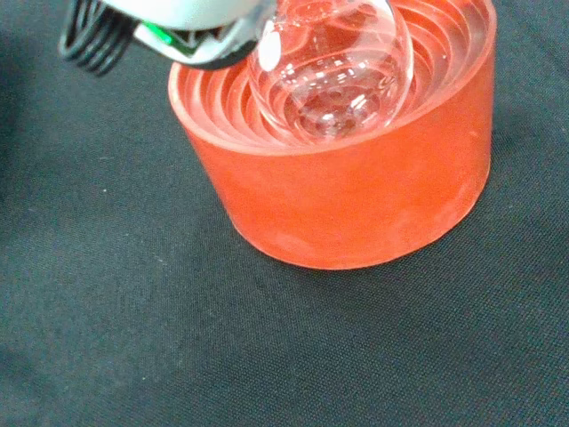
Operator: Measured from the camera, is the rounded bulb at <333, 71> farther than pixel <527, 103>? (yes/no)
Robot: no
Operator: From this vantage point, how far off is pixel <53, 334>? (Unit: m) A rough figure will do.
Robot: 0.18 m
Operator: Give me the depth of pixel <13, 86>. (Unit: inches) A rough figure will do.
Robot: 11 in
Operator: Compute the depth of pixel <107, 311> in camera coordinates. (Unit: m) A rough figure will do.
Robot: 0.18 m
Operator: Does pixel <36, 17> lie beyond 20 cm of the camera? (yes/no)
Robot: yes
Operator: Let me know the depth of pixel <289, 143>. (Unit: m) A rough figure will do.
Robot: 0.16 m
